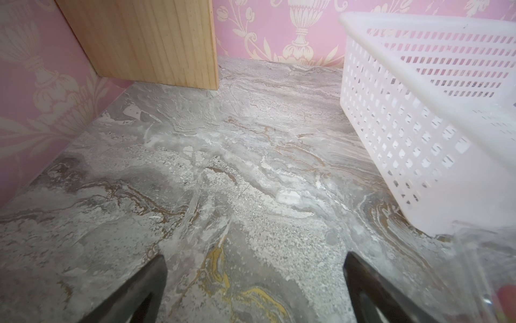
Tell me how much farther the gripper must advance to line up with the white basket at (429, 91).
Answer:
5.1 centimetres in the pointing direction.
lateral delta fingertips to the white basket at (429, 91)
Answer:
Close to 10.3 centimetres to the right.
